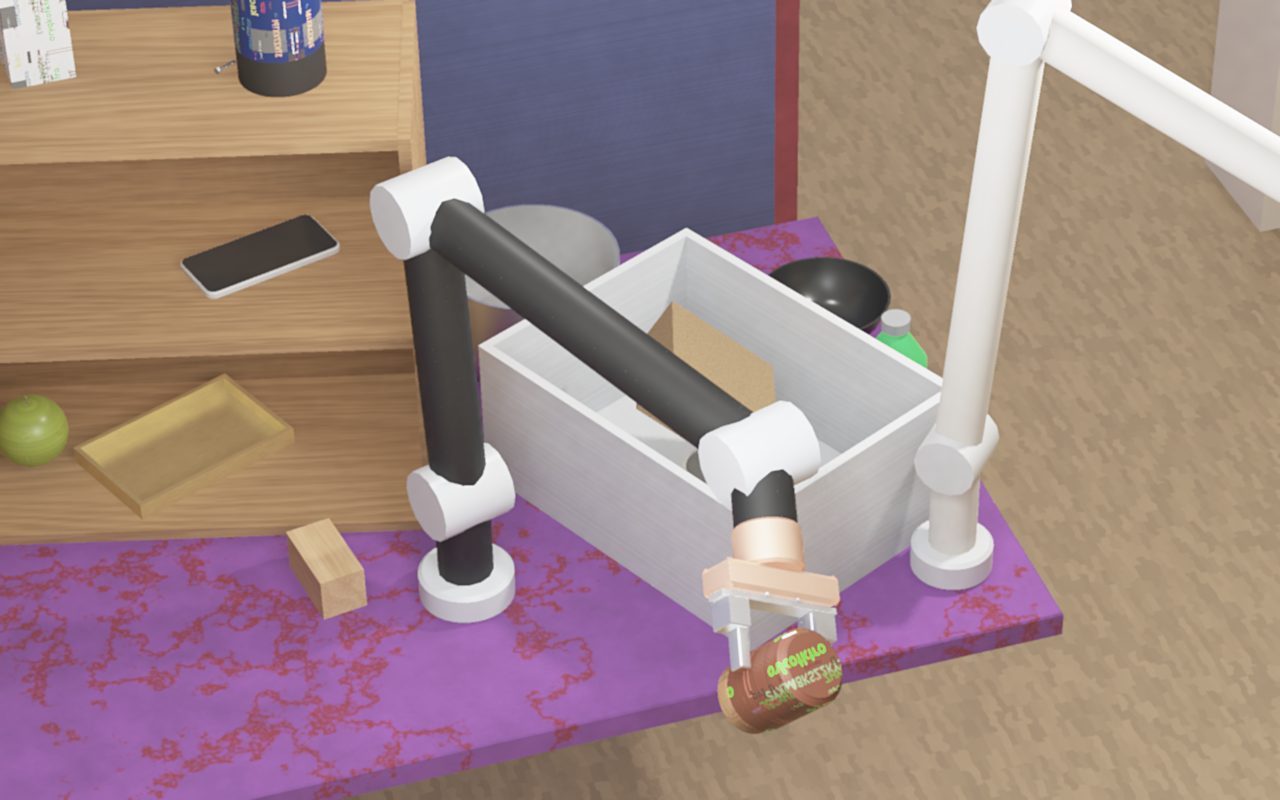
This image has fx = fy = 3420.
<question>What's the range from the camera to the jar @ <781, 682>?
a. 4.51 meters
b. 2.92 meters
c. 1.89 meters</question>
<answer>b. 2.92 meters</answer>
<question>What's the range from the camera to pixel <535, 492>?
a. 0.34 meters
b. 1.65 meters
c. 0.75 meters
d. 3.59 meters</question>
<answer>d. 3.59 meters</answer>
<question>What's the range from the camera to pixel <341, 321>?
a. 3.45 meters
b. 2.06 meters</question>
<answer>a. 3.45 meters</answer>
